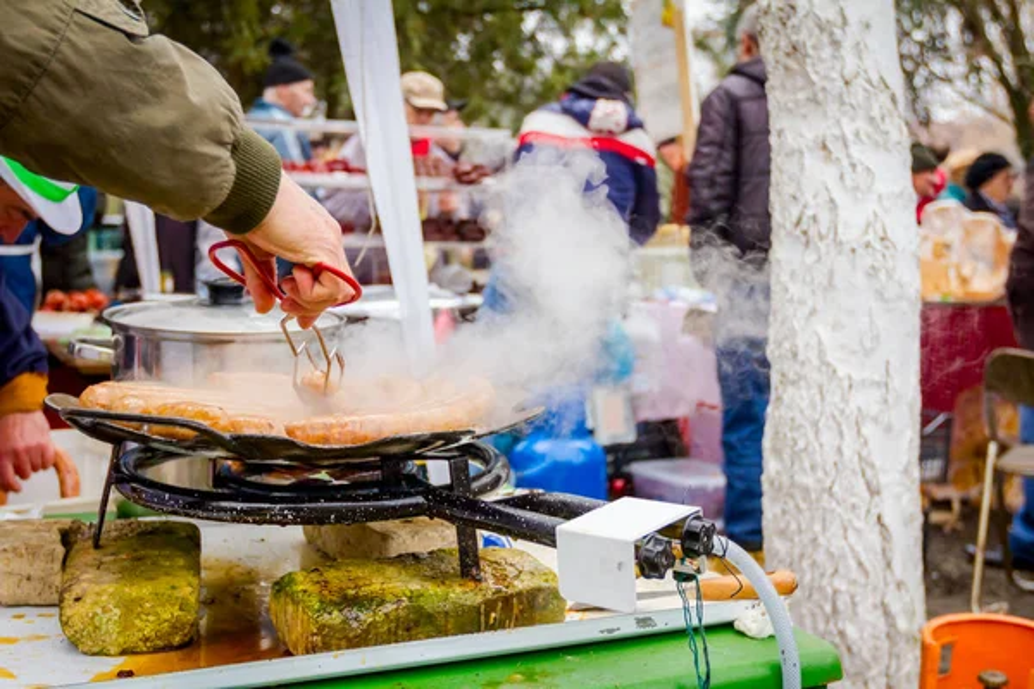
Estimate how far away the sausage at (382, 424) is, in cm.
194.8
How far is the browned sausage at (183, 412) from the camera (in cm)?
195.8
